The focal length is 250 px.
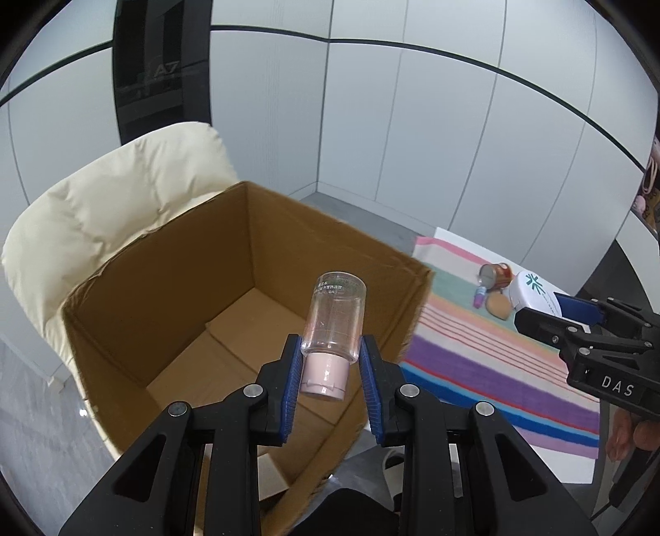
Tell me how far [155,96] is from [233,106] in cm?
171.8

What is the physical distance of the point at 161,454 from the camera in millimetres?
43

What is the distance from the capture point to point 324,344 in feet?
0.36

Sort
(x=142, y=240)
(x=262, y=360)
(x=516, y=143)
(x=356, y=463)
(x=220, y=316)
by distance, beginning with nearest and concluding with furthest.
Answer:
(x=142, y=240)
(x=262, y=360)
(x=220, y=316)
(x=356, y=463)
(x=516, y=143)

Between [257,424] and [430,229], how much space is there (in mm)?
1439

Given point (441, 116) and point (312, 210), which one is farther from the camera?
point (441, 116)

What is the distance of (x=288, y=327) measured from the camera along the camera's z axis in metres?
0.42

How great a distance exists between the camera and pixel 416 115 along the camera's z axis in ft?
3.27

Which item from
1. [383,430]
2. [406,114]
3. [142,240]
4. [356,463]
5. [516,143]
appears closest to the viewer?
[383,430]

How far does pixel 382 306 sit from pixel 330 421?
0.565 feet

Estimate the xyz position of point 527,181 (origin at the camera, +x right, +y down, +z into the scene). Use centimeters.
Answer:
(93.5, -45.4, 84.7)

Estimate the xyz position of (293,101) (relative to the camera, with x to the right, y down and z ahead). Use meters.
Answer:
(-0.175, -0.893, 1.041)

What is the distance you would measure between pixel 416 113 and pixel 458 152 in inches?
10.86

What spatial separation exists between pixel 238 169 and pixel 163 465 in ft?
3.86

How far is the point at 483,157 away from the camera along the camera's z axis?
928 millimetres

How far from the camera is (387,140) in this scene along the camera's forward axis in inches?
46.04

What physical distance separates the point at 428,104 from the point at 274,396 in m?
1.31

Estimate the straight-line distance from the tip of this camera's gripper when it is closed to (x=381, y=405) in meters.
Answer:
0.06

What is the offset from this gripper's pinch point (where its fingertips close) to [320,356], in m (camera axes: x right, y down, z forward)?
(-0.003, 0.000, -0.023)

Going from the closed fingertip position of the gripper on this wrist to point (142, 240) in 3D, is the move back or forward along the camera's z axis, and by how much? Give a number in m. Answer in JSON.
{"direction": "forward", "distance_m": 0.088}

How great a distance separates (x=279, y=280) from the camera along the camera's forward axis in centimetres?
41.2

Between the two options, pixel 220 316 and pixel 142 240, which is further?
pixel 220 316

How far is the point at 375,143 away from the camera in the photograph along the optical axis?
1.22m

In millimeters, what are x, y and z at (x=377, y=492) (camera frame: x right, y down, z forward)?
(143, 619, 528)

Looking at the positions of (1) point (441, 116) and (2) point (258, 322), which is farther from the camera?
(1) point (441, 116)

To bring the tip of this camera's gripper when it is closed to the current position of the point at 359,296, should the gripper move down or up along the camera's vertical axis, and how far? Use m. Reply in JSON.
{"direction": "up", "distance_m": 0.026}

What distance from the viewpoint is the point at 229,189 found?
0.30 meters
